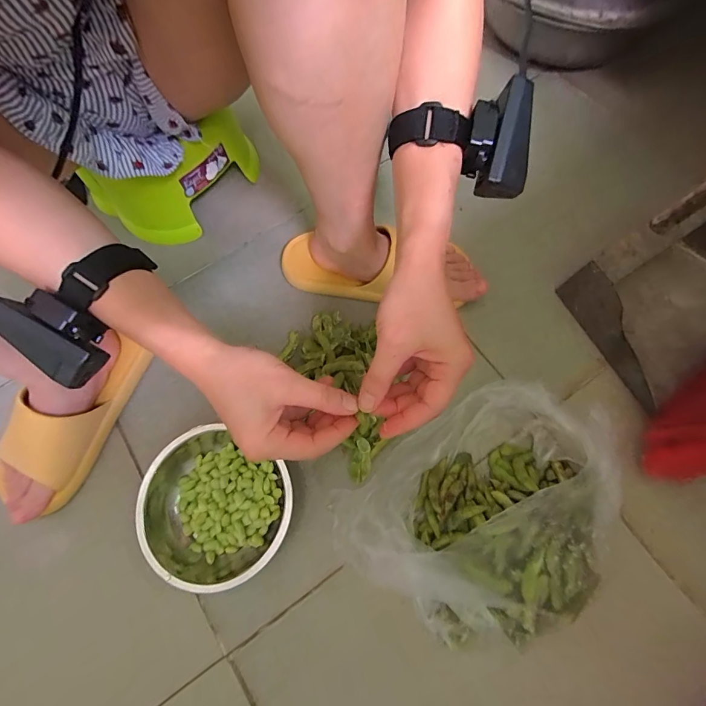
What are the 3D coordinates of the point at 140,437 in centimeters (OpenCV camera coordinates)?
(-25.0, 9.9, 44.5)

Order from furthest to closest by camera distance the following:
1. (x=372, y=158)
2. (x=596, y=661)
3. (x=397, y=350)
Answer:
(x=596, y=661)
(x=372, y=158)
(x=397, y=350)

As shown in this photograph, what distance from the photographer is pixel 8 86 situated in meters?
0.284

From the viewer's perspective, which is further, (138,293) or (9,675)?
(9,675)

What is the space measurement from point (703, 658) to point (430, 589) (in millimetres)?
269

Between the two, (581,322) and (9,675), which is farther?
(9,675)

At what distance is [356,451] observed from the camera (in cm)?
42.4

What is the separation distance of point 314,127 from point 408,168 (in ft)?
0.233

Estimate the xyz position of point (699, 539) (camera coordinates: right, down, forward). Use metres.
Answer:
(0.350, 0.189, 0.383)

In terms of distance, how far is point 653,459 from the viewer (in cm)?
38.5

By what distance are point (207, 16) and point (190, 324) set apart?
19.1cm

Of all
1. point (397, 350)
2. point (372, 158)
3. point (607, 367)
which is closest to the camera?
point (397, 350)

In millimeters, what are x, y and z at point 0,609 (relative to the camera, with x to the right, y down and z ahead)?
(-502, 366, 540)

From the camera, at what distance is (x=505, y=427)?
1.381ft

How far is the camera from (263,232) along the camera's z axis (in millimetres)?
530

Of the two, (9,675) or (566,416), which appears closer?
(566,416)

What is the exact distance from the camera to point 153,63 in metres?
0.309

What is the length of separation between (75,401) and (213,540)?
203 mm

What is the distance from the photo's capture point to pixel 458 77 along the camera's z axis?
25.5 cm

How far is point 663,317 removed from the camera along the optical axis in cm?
47.0

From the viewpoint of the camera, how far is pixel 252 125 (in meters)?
0.590

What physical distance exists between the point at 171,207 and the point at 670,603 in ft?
2.312

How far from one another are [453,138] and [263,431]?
0.772 ft
